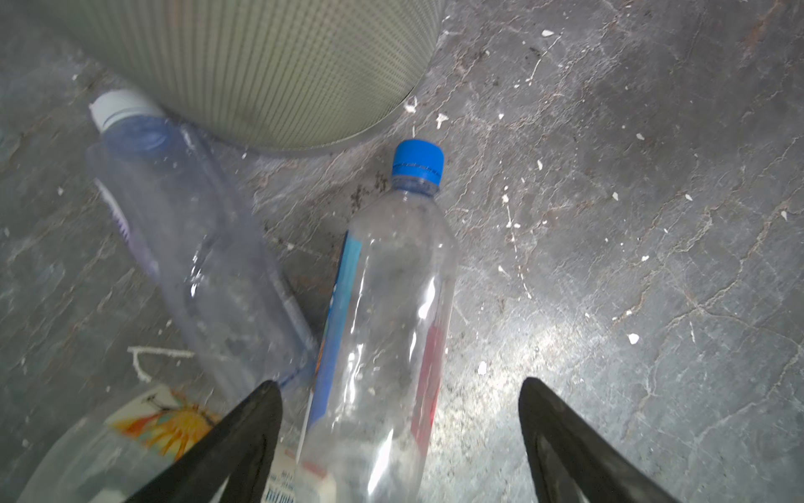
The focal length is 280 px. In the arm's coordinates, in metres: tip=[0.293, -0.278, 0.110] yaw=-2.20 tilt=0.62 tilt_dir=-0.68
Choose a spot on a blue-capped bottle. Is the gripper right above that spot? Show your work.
Blue-capped bottle: at (392, 305)
Going straight down, the gripper lands at: (396, 366)
Gap right in the picture ~ -0.002 m
Gap up in the picture ~ 0.027 m
Picture right, in the arm's axes = (cos(yaw), sin(yaw)) = (cos(-2.20), sin(-2.20)) = (-0.589, -0.808)
Picture up, in the arm's axes = (-sin(yaw), cos(yaw)) = (0.808, -0.589)
Move = gap right * picture right + gap up * picture up = -0.002 * (-0.589, -0.808) + 0.027 * (0.808, -0.589) = (0.023, -0.014) m
Target = tip + move = (0.293, -0.278) + (0.023, -0.014) = (0.316, -0.292) m
Distance to move = sqrt(0.023**2 + (-0.014)**2) = 0.027 m
Lined up (within 0.02 m)? 0.027 >= 0.02, so no
